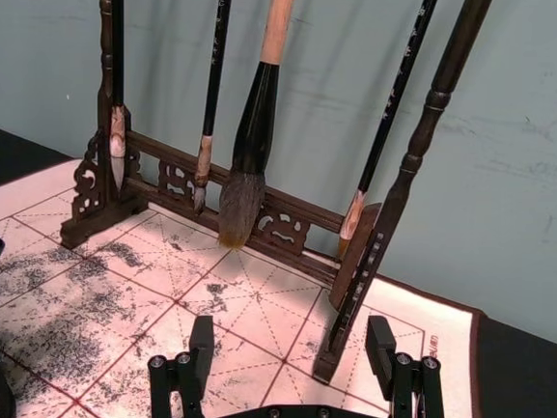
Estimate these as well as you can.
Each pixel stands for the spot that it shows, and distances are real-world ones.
Euclidean the spot at pixel 50,79–the spot at pixel 13,211: 7.3 inches.
camera-to-spot at pixel 112,171 distance: 12.9 inches.
sensor-to-spot at pixel 381,136 distance: 9.0 inches.
the spot at pixel 176,137 z distance from camera: 17.0 inches.
the spot at pixel 13,211 depth value: 14.4 inches.
